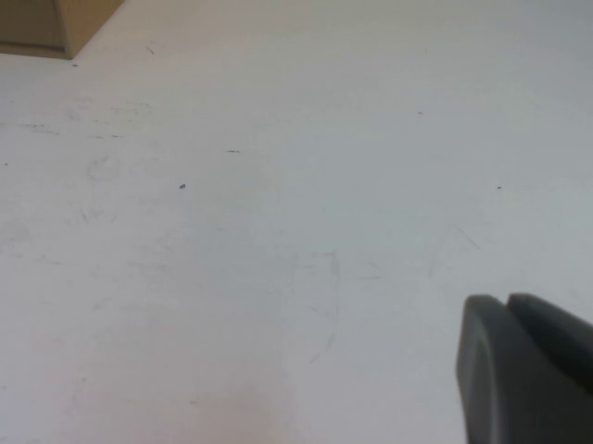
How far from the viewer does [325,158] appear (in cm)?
35.9

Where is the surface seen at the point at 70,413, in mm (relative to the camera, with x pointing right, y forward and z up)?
(-88, 227, -75)

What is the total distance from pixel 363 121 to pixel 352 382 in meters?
0.21

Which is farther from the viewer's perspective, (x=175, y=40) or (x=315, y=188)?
(x=175, y=40)

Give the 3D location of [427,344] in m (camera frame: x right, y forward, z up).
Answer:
(0.063, 0.256, -0.053)

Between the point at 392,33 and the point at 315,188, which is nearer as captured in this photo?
the point at 315,188

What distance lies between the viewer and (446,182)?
1.125 feet

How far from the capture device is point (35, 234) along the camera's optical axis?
11.88 inches

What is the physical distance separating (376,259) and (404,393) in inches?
3.06

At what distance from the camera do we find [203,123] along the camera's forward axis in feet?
1.26

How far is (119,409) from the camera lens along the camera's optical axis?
0.752 feet

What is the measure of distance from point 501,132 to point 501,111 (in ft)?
0.10

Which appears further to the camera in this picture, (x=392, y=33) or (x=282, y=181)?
(x=392, y=33)

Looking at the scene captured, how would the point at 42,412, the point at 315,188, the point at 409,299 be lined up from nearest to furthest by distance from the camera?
the point at 42,412, the point at 409,299, the point at 315,188

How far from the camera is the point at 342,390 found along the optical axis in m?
0.24

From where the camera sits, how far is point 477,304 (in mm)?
107

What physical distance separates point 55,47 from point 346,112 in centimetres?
23.6

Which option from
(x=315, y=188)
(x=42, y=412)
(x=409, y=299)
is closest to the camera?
(x=42, y=412)

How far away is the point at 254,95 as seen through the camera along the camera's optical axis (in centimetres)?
41.4

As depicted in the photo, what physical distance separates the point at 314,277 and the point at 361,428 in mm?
82

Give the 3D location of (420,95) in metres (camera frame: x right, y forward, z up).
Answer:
(0.098, 0.419, 0.099)

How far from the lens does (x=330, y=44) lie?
1.569 ft

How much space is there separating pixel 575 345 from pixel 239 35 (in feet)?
1.50
